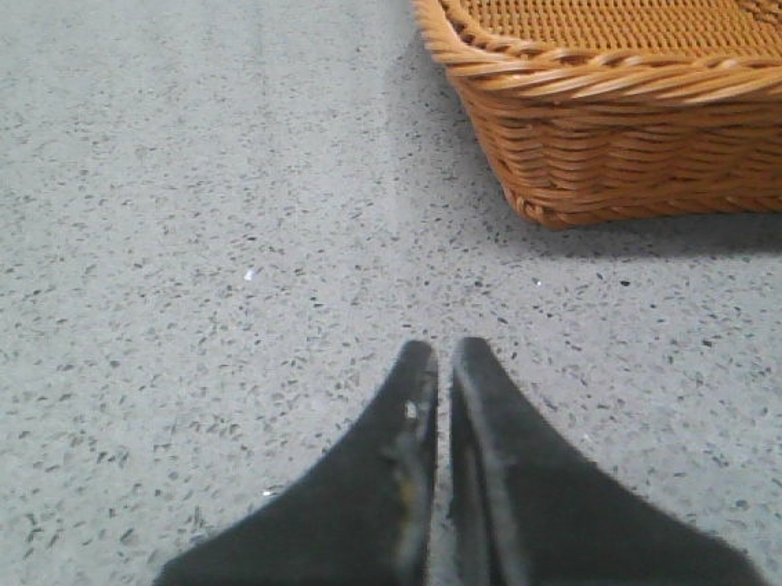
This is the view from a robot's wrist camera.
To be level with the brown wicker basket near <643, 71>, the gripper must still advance 74 mm.
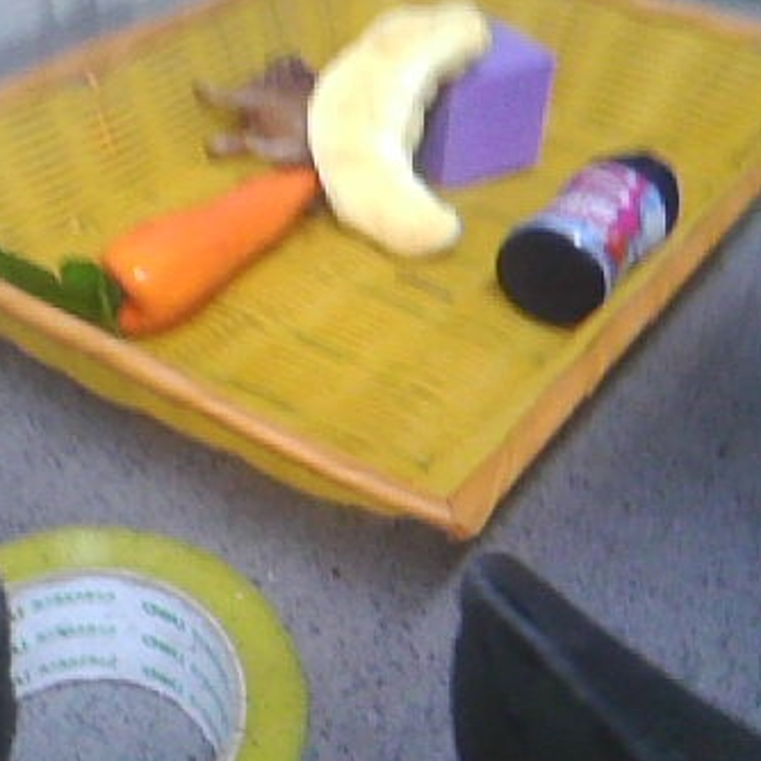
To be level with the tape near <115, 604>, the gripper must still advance 177 mm.
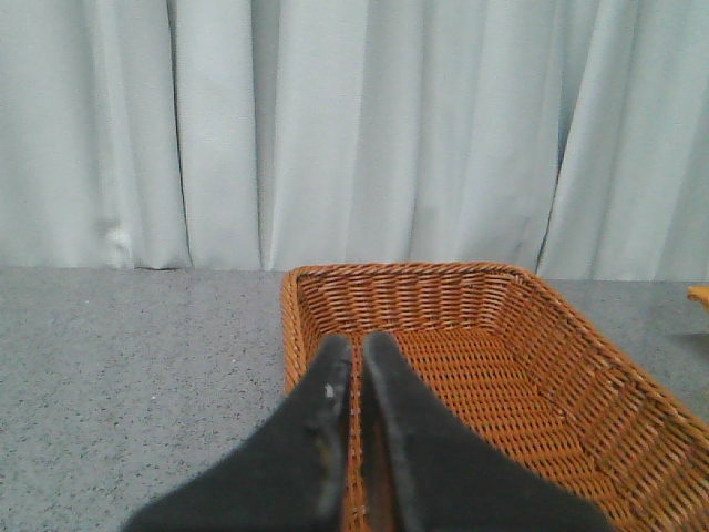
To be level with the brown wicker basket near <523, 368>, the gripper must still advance 304 mm.
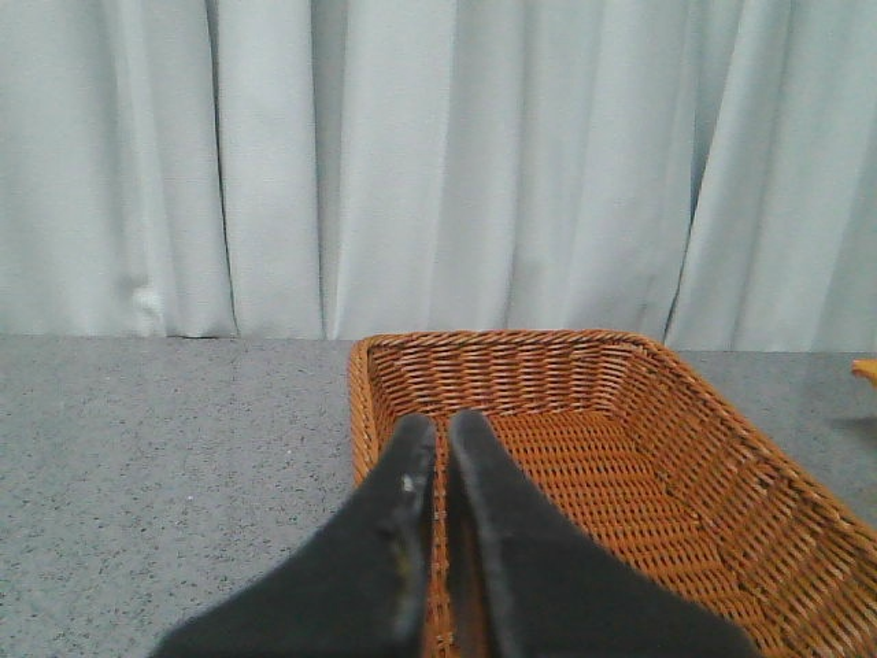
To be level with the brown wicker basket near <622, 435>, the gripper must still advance 334 mm.
